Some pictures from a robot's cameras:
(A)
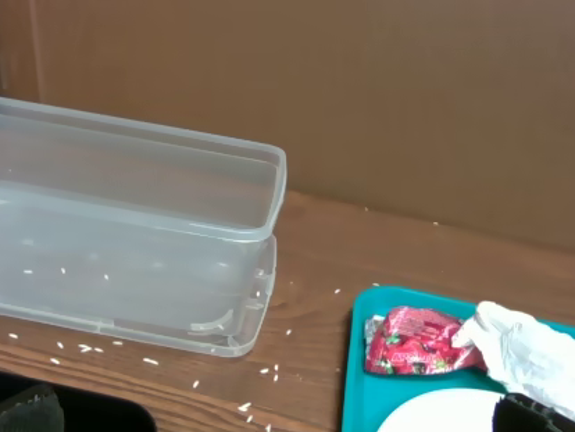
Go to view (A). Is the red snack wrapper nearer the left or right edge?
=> Right
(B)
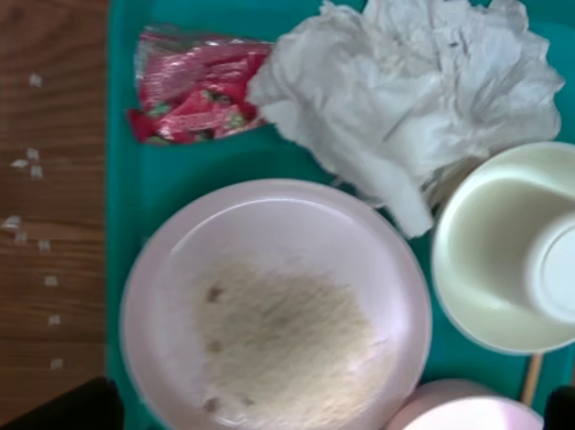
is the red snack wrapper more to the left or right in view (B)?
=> Left
